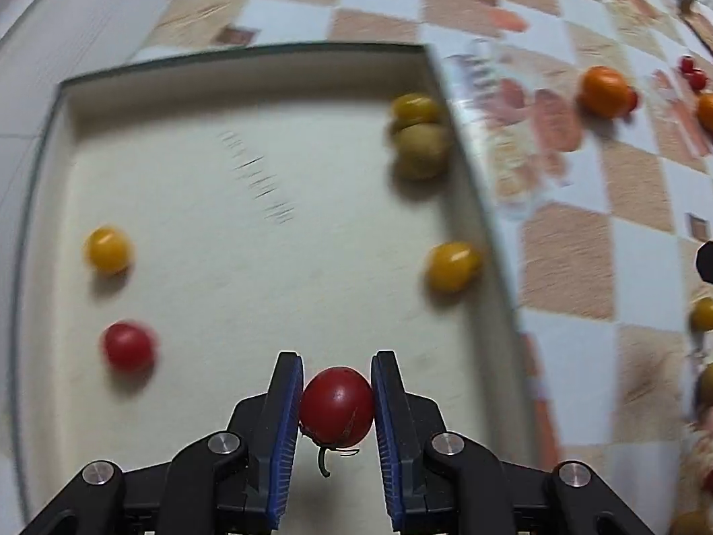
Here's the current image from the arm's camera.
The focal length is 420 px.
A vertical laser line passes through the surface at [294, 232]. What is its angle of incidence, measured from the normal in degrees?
about 3 degrees
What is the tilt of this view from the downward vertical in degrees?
about 19 degrees
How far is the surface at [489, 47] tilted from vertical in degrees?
about 90 degrees
